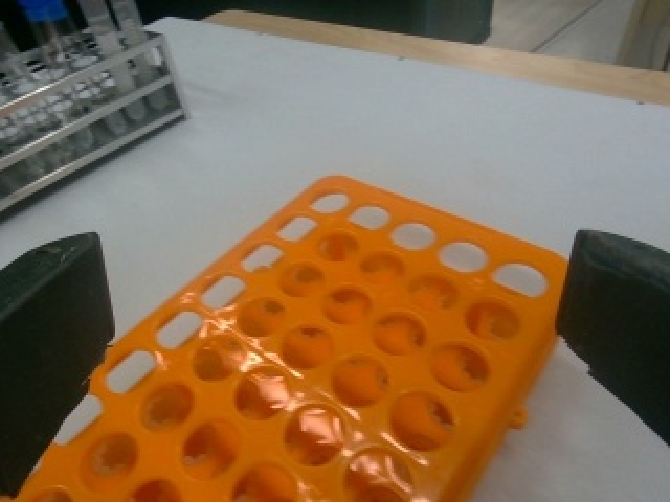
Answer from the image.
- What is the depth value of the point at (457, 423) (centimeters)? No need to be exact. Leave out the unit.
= 13
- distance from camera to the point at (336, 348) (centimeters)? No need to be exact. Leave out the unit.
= 16
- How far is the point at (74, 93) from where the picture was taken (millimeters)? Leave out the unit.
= 324
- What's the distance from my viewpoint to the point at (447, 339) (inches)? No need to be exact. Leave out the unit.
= 6
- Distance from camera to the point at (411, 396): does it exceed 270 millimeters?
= nope
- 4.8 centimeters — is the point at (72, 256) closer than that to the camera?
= nope
